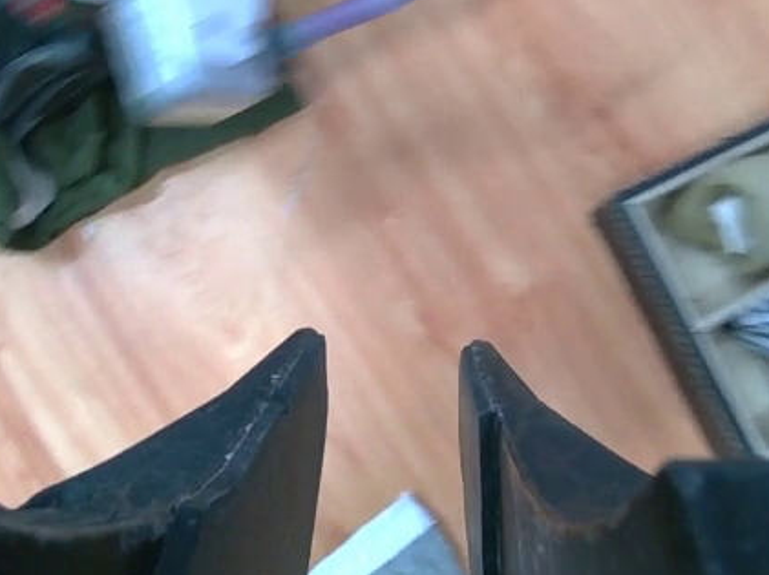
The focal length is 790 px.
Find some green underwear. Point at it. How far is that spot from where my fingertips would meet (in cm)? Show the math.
Where the fingertips would meet: pixel (390, 353), depth ≈ 14.9 cm
Green underwear: pixel (92, 154), depth ≈ 35.9 cm
Forward = object depth - fingertip depth = 35.9 - 14.9 = 21.0 cm
Right of the fingertips ≈ -14.5 cm
Down from the fingertips ≈ -6.6 cm
Distance = √(forward² + right² + down²) = √(21.0² + (-14.5)² + (-6.6)²) = 26.4 cm
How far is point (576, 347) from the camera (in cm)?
36.4
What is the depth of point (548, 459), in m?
0.086
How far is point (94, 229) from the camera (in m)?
0.371
